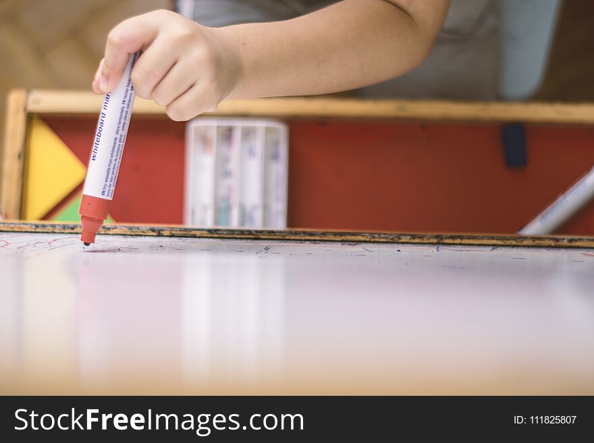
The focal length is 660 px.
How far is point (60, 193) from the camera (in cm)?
58.9
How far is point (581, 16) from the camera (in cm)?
71.9
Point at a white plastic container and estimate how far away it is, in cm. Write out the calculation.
Location: (235, 172)
Endpoints: (230, 119), (242, 226)
Size in pixels = √((242 − 230)² + (226 − 119)²) = 108 px
Real size ≈ 9.0 cm
Depth = focal length × real size / size in pixels = 660 × 9.0 / 108 = 55.0 cm
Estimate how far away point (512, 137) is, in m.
0.564
